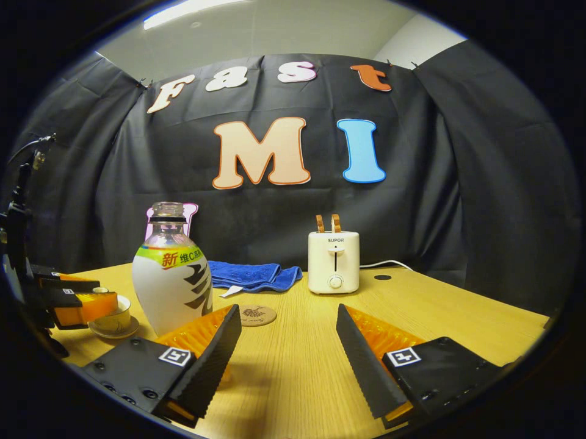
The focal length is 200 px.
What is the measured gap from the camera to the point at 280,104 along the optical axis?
0.694 m

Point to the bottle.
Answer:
(172,286)

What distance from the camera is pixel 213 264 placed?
639 mm

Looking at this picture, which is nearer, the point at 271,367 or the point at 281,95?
the point at 271,367

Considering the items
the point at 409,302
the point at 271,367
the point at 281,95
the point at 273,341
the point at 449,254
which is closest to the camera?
the point at 271,367

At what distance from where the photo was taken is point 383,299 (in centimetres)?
36.8

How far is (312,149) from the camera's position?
0.673 meters

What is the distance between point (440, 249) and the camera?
58.5 cm

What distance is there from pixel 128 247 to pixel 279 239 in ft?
2.543

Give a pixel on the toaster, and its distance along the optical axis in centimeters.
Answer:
(333,262), 42.2 centimeters

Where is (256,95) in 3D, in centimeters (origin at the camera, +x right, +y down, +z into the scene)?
(-16.3, -64.3, 71.0)

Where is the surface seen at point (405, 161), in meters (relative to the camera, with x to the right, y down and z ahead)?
(0.421, -0.250, 0.615)

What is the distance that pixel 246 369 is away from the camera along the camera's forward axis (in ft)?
0.529

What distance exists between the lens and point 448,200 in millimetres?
568

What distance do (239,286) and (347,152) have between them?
0.613 meters

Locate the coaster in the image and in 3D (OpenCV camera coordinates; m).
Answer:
(257,315), at (-0.066, 0.205, 0.322)

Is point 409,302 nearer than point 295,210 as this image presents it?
Yes

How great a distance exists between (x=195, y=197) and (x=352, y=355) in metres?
0.785

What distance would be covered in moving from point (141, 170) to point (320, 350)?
3.549 ft

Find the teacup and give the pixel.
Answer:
[113,320]

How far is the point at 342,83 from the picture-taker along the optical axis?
0.659 meters
